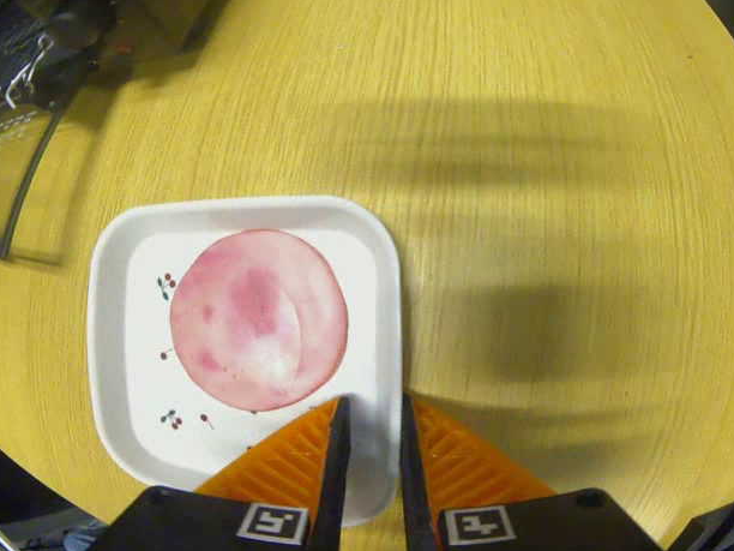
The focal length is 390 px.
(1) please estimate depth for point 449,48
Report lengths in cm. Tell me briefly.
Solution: Around 16 cm.
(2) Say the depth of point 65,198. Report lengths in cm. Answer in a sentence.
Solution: I'd estimate 20 cm.
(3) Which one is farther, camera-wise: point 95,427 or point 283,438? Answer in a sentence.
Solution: I'd go with point 95,427.
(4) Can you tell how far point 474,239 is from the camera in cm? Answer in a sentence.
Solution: That's 14 cm.
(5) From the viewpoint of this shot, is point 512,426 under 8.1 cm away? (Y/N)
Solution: N
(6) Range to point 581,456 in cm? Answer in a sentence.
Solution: I'd say 12 cm.
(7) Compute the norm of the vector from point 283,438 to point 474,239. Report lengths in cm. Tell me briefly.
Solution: About 11 cm.
